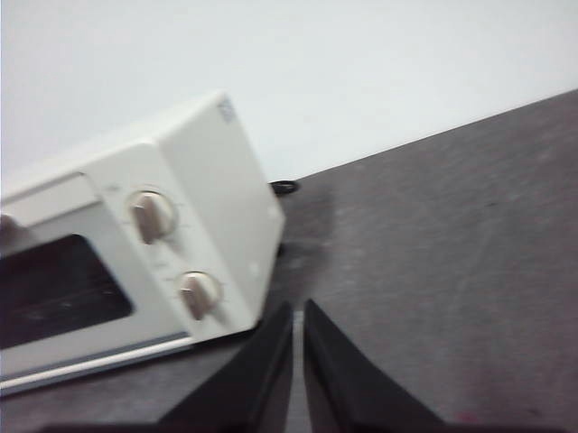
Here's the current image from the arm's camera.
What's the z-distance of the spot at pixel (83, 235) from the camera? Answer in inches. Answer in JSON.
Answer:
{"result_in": 12.9}
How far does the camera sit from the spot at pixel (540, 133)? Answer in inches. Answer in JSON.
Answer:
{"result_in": 22.1}
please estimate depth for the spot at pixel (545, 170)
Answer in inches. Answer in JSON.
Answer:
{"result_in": 18.6}
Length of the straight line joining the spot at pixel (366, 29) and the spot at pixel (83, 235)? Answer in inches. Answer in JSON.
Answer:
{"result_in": 20.4}
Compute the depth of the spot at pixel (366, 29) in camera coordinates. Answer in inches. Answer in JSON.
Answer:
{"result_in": 25.1}
